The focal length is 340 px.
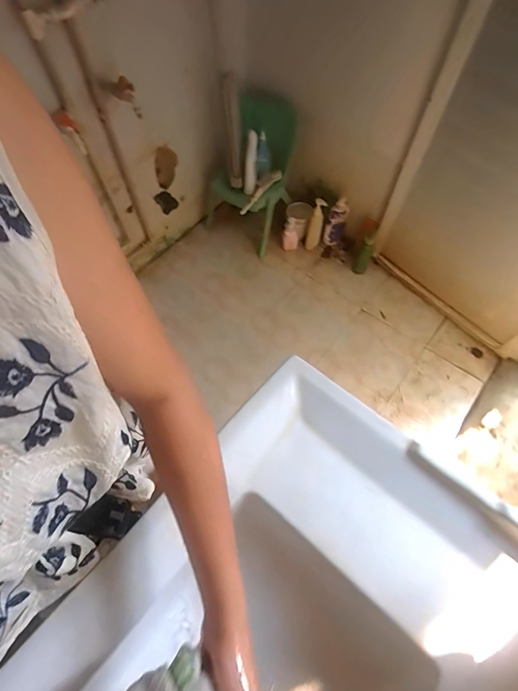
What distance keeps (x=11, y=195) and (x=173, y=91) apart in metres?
1.397

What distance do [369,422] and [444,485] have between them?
11.2 centimetres

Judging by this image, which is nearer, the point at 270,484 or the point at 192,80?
the point at 270,484

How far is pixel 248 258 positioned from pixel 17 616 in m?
1.466

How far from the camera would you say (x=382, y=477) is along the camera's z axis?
44.0 cm

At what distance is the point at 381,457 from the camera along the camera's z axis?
44.4 centimetres

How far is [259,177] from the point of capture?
4.692 ft

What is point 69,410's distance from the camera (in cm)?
20.9

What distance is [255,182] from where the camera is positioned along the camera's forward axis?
1429 mm

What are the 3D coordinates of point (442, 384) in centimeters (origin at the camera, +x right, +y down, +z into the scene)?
(69.6, 14.8, 129.9)

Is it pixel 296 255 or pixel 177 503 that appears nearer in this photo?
pixel 177 503

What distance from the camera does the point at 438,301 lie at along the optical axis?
1.418 m

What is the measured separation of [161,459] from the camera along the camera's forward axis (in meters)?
0.310

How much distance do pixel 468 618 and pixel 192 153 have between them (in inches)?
60.93

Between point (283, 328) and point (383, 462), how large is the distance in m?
1.020

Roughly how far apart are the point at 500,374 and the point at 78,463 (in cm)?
149.6

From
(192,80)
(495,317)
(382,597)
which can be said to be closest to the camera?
(382,597)

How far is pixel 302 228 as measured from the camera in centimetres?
151.6

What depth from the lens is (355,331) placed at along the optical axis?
1418 millimetres

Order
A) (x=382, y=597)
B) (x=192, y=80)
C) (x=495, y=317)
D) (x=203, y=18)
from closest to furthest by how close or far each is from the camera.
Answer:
(x=382, y=597) → (x=203, y=18) → (x=192, y=80) → (x=495, y=317)

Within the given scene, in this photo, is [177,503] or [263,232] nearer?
[177,503]

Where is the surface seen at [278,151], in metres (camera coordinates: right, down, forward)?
(0.083, -0.814, 1.443)

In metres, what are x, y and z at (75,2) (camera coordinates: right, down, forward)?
(-0.432, -0.806, 0.805)
